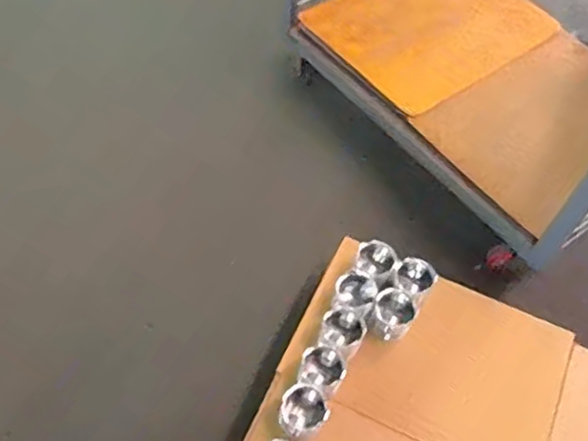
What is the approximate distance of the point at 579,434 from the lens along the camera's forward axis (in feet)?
4.60

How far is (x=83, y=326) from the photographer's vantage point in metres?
2.15

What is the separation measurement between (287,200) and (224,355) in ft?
2.03

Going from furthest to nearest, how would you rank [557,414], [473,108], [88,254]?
[88,254] > [473,108] > [557,414]

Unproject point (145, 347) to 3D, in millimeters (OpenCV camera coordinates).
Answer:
(-522, 447, 2164)

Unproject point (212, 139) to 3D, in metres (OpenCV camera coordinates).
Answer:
(-0.310, -0.309, 2.345)

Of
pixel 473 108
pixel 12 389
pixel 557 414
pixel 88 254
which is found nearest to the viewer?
pixel 557 414

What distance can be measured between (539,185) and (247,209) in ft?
3.56

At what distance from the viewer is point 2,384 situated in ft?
6.57

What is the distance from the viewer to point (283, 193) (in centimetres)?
229.5

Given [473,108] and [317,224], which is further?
[317,224]

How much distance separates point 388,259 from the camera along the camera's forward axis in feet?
4.84

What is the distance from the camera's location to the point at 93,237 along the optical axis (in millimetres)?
2424

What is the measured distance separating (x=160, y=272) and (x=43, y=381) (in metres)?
0.57

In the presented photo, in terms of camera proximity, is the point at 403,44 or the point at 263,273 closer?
the point at 403,44

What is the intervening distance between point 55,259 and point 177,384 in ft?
2.08

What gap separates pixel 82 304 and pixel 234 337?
0.56 m

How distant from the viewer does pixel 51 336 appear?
209.7cm

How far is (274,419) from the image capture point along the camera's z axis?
128.0cm

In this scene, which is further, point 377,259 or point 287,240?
point 287,240

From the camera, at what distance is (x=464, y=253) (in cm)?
206.6

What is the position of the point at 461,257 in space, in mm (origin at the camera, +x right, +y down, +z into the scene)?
(562, 125, 2068)

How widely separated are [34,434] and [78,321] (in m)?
0.39
